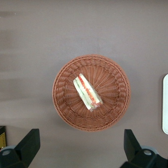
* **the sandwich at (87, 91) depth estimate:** 0.496 meters
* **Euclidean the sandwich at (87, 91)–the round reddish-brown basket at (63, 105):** 0.133 meters
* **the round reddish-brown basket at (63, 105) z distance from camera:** 0.571 meters
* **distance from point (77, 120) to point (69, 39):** 0.326 meters
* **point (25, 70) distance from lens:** 0.592 meters
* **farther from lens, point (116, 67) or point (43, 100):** point (43, 100)
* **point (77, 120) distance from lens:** 0.574 meters
